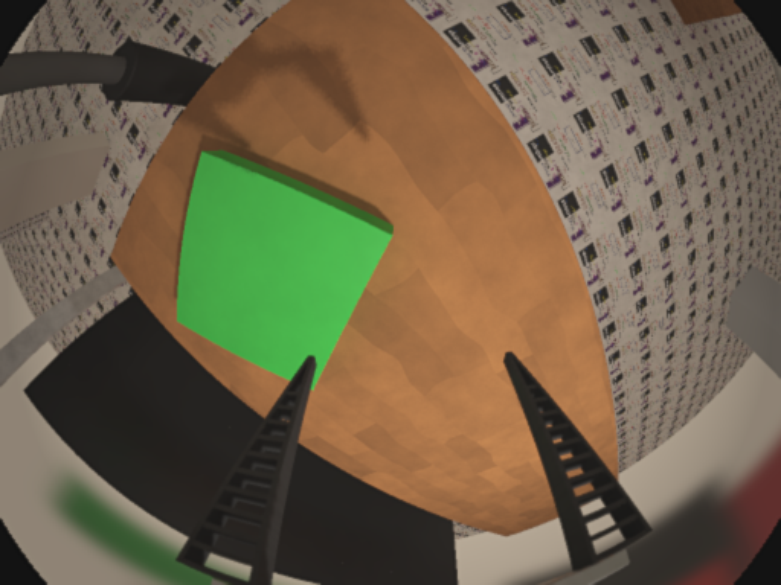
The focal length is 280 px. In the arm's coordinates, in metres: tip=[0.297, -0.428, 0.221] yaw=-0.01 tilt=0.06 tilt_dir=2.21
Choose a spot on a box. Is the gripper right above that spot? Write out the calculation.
Box: at (272, 264)
Spot straight below the gripper: (405, 244)
Gap right in the picture ≈ -0.130 m
Gap up in the picture ≈ -0.006 m
Picture right, in the arm's axes = (cos(yaw), sin(yaw)) = (cos(-0.01), sin(-0.01)) = (1.000, -0.010)
Picture up, in the arm's axes = (-sin(yaw), cos(yaw)) = (0.010, 1.000)
Move = gap right × picture right + gap up × picture up = -0.130 × (1.000, -0.010) + (-0.006) × (0.010, 1.000) = (-0.130, -0.005) m
New position = tip + move = (0.297, -0.428) + (-0.130, -0.005) = (0.167, -0.433) m
Length of the move = √((-0.130)² + (-0.005)²) = 0.130 m
Lined up (within 0.02 m)? 0.130 ≥ 0.02, so no
